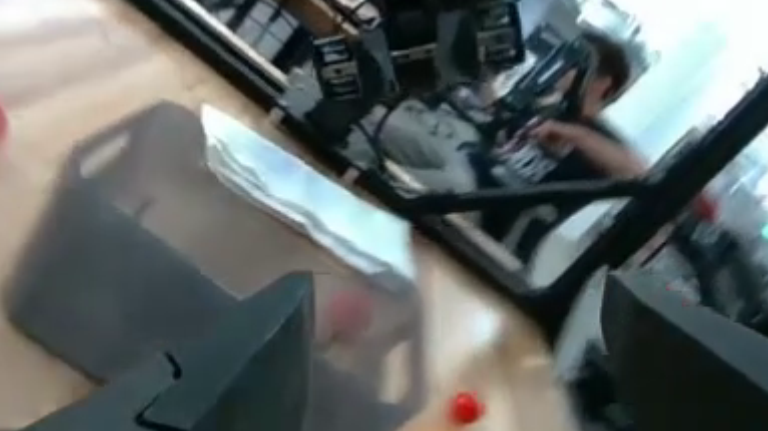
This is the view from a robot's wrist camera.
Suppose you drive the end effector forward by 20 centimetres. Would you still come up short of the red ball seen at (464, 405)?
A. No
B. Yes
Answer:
B
